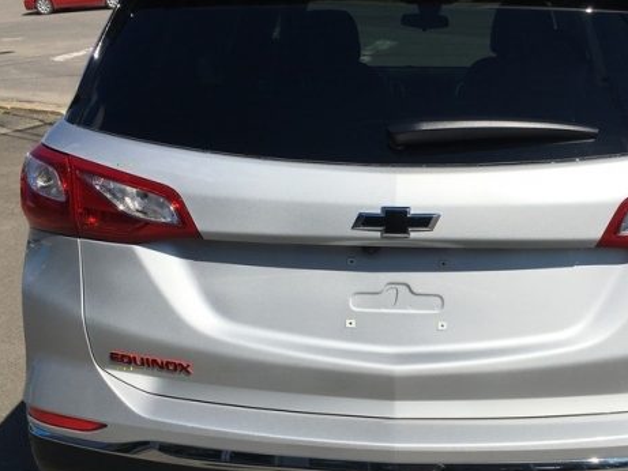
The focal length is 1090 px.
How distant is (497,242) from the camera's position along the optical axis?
259cm

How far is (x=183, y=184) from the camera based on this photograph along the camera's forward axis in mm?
2714

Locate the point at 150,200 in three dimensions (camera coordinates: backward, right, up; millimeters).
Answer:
(-2761, -406, 85)

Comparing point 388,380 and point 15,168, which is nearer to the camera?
point 388,380

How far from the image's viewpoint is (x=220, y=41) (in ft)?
9.67

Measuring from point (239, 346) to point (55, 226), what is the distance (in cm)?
61

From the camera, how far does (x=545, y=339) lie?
2636mm

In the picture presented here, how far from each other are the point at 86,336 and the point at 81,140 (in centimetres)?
52

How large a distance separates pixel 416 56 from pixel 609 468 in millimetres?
1694

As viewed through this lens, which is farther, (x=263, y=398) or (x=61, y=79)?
(x=61, y=79)

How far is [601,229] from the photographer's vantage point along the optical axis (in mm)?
2589

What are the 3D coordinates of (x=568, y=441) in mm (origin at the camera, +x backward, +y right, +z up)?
(-2625, 626, -507)

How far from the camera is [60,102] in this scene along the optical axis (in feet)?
50.2

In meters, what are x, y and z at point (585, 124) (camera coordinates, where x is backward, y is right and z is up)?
(-2.67, 0.67, 0.27)

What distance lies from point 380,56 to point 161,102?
986 millimetres

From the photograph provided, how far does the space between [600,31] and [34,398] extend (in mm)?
1804

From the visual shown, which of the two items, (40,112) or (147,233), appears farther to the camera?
(40,112)

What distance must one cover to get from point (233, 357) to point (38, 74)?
17.5 meters

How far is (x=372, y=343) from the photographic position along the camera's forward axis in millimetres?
2675

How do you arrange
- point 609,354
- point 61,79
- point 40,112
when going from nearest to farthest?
point 609,354 → point 40,112 → point 61,79

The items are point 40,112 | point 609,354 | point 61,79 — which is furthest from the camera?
point 61,79

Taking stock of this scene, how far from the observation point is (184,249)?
2.77 metres

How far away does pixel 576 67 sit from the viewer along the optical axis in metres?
2.77
